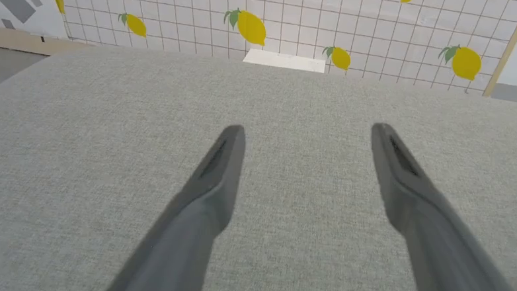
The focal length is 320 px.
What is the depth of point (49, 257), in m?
0.18
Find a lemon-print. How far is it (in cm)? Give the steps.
Pixel: (251, 26)
Edge pixels: (230, 11), (265, 39)
Span in the image = sqrt((265 - 230)^2 + (39 - 11)^2) = 45 px
Physical span ≈ 12.0 cm
Distance from the camera = focal length * physical span / span in the image = 320 * 12.0 / 45 = 85.3 cm
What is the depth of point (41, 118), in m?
0.28
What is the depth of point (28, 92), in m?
0.32
